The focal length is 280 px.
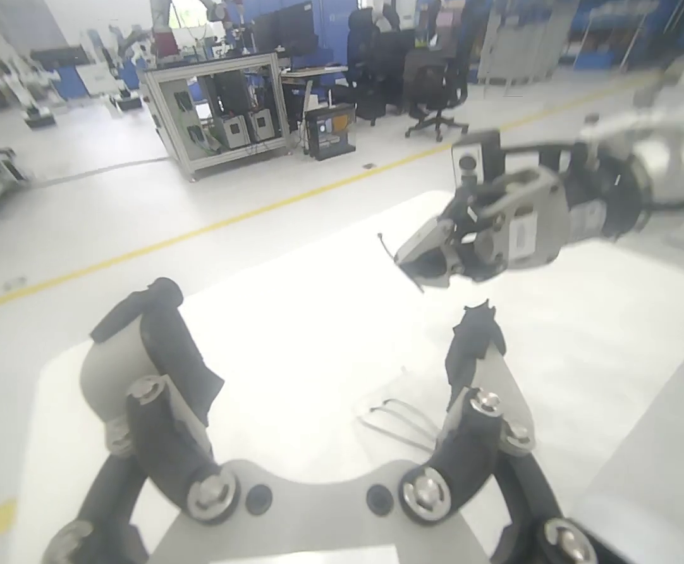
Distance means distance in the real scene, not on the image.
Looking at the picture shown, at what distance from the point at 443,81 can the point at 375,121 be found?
1011 millimetres

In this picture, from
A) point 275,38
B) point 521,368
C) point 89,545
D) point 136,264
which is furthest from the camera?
point 275,38

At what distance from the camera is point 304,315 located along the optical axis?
50.3 cm

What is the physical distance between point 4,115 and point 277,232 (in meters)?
5.847

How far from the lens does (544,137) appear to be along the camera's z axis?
298.7 cm

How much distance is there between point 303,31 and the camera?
2714mm

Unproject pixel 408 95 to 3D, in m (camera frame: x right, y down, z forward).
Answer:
(0.770, -2.214, 3.599)

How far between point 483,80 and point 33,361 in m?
6.097

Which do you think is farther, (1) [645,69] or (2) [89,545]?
(1) [645,69]

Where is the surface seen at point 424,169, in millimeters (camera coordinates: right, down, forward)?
(738, -1018, 2707)

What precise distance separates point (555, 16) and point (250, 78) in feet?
14.252

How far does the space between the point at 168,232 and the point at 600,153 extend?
252.0 cm

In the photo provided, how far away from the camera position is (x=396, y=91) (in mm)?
3918

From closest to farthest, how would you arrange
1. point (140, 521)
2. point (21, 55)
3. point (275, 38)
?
point (140, 521)
point (275, 38)
point (21, 55)

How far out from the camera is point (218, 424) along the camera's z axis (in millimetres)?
357

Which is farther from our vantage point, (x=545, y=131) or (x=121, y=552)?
(x=545, y=131)

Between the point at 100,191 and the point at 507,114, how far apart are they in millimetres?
4746

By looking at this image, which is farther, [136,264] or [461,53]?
[461,53]

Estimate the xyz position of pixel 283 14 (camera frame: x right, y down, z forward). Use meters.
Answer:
(-0.548, -2.415, 2.697)

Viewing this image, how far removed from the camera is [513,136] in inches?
122.20

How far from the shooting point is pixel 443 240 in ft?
0.773

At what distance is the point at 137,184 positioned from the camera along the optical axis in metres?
3.025

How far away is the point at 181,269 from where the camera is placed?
5.894 ft
